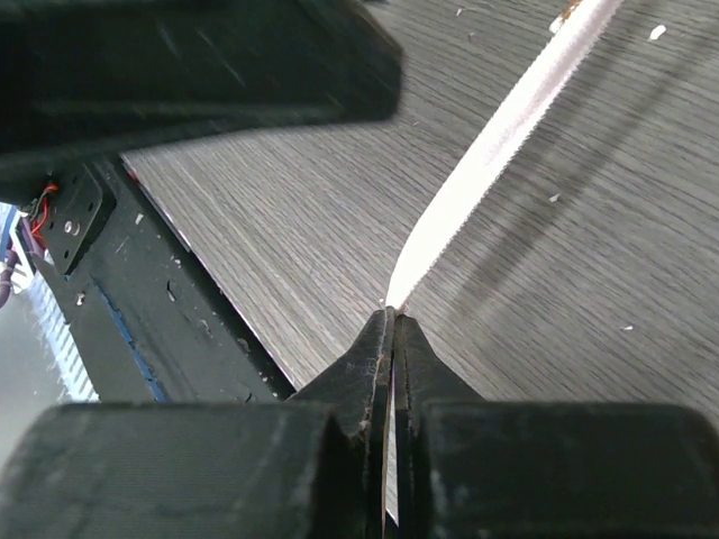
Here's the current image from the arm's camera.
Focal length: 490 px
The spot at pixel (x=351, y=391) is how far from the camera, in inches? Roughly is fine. 3
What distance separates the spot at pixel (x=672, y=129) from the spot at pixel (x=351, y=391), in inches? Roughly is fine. 5
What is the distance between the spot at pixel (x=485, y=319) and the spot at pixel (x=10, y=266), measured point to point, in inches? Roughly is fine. 17
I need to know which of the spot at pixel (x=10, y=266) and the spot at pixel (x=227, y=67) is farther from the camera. spot at pixel (x=10, y=266)
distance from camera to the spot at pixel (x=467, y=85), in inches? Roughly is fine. 8
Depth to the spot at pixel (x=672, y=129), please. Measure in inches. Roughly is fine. 6
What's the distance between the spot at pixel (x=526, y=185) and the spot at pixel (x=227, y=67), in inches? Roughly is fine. 5
